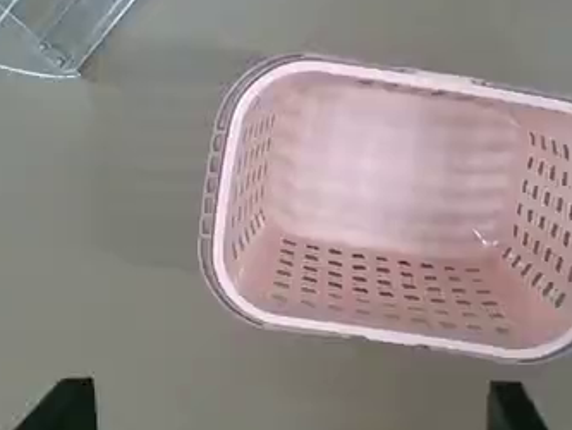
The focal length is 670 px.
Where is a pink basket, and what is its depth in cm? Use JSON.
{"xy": [559, 217], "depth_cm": 54.8}
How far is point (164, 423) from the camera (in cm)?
68.9
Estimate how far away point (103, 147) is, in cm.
63.4
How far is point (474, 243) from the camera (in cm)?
65.2
